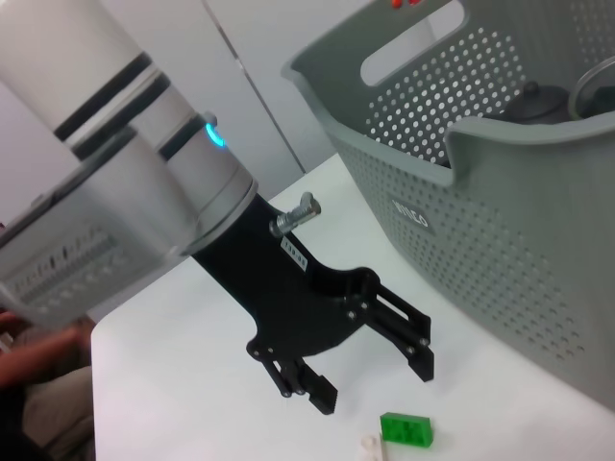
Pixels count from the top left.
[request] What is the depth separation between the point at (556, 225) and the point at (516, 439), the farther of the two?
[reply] 9.9 cm
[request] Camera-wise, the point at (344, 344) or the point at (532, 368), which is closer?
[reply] the point at (532, 368)
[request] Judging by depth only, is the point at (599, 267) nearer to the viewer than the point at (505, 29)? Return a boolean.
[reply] true
